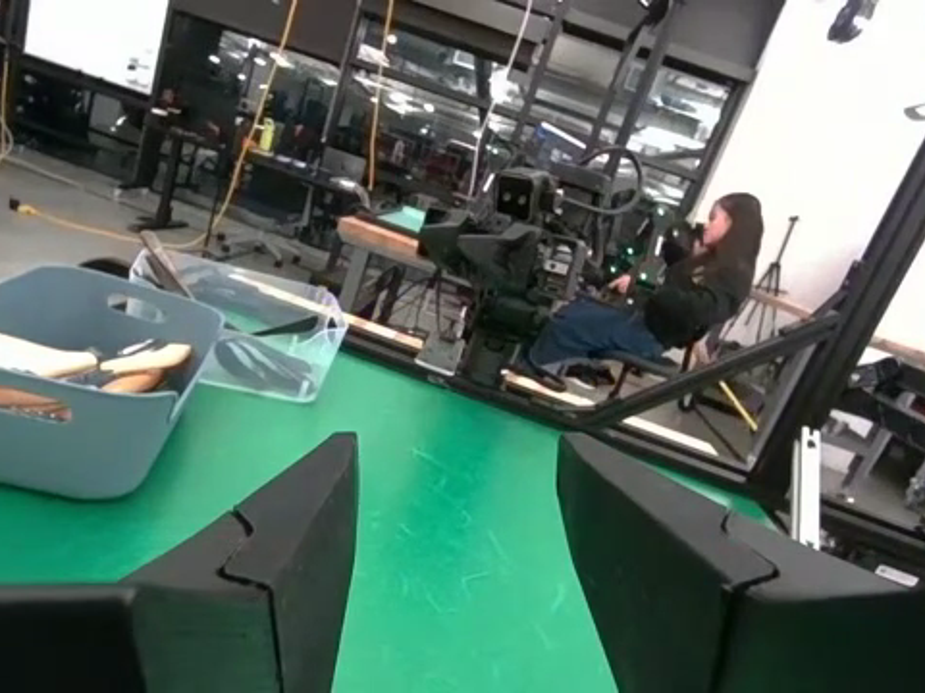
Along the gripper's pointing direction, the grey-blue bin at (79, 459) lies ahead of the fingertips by 194 mm.
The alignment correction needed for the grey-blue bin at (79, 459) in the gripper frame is 182 mm to the left and 111 mm down.
